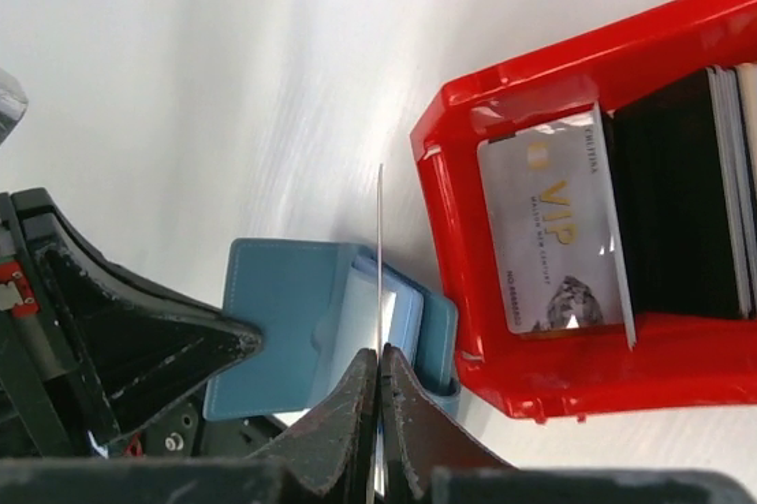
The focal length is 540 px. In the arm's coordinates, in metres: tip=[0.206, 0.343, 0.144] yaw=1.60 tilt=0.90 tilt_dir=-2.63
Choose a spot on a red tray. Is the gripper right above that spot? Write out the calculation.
Red tray: pixel (687, 362)
Spot straight below the gripper: (500, 312)
Gap right in the image ≈ 0.075 m
Gap up in the image ≈ -0.006 m
Image right, in the arm's axes = (cos(yaw), sin(yaw)) = (cos(1.60), sin(1.60)) = (-0.029, 1.000)
Image up, in the arm's axes = (-sin(yaw), cos(yaw)) = (-1.000, -0.029)
Move = gap right × image right + gap up × image up = 0.075 × (-0.029, 1.000) + (-0.006) × (-1.000, -0.029) = (0.004, 0.075) m
Goal = tip + move = (0.206, 0.343) + (0.004, 0.075) = (0.210, 0.418) m
Distance to move = √(0.004² + 0.075²) = 0.075 m
Lined up (within 0.02 m)? 0.075 ≥ 0.02, so no
